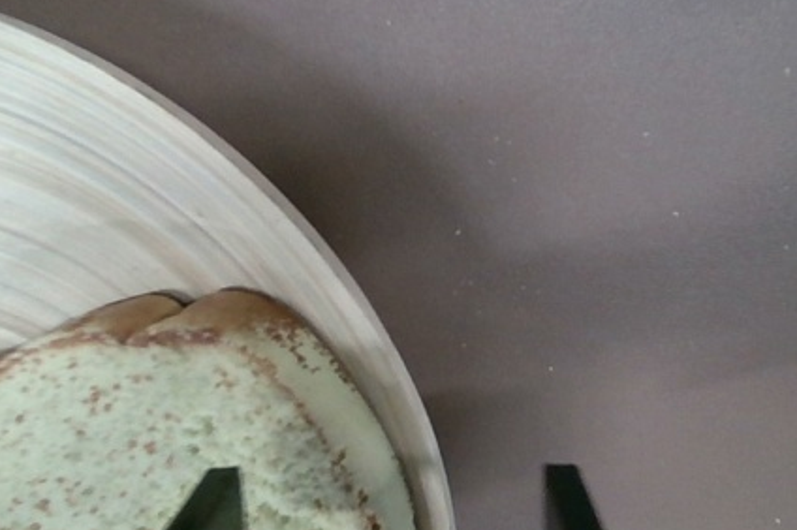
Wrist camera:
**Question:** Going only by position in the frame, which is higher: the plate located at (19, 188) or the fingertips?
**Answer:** The plate located at (19, 188) is higher in the frame.

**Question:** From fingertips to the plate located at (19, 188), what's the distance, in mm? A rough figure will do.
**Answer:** I estimate 124 mm.

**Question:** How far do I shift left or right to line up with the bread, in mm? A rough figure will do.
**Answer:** Probably 99 mm left.

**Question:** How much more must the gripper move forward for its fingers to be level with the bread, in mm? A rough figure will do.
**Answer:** 31 mm or so.

